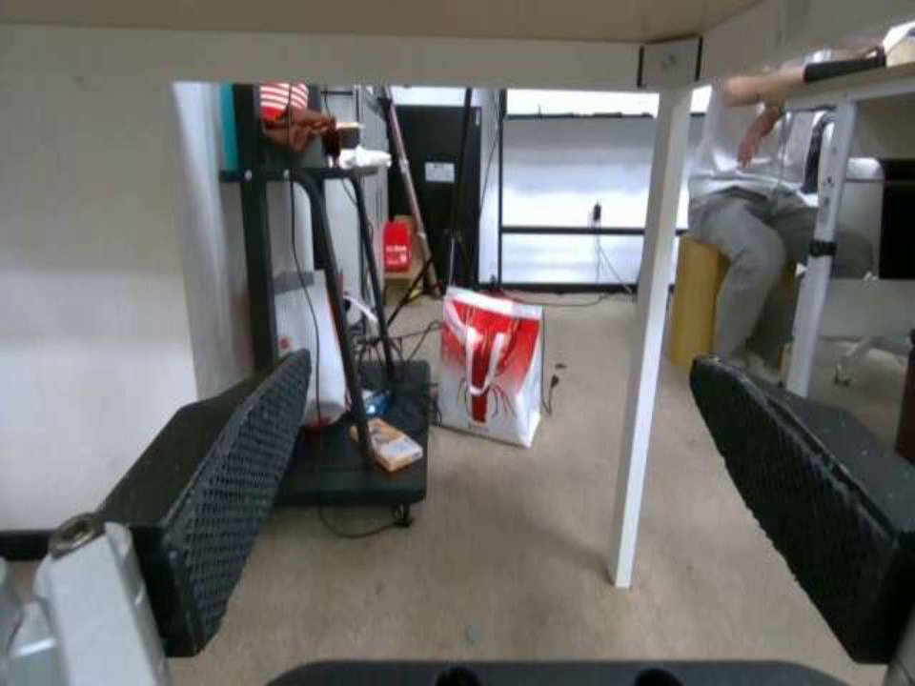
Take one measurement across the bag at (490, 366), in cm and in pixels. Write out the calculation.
Physical size ≈ 29.5 cm
Edges: (441, 364), (542, 369)
Size in the image = √((542 - 441)² + (369 - 364)²) = 101 px
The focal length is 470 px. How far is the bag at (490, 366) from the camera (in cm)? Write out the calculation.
Distance = focal length × physical size / size in the image = 470 × 29.5 / 101 = 137.3 cm
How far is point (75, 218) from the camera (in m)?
0.779
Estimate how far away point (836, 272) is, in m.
1.334
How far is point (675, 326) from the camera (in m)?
1.941
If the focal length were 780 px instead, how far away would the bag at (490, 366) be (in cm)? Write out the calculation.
Distance = focal length × physical size / size in the image = 780 × 29.5 / 101 = 227.8 cm
